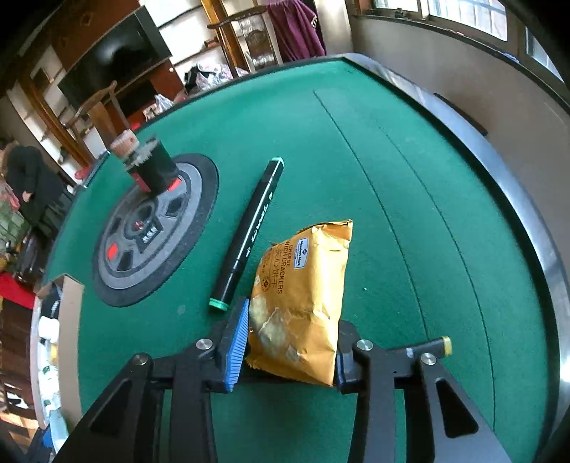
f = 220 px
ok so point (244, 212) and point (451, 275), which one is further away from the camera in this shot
point (244, 212)
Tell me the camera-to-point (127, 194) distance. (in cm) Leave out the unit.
29.8
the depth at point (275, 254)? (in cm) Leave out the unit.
12.0
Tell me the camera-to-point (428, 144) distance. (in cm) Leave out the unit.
18.8
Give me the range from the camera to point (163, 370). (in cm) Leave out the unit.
6.4
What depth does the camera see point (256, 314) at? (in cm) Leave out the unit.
10.7
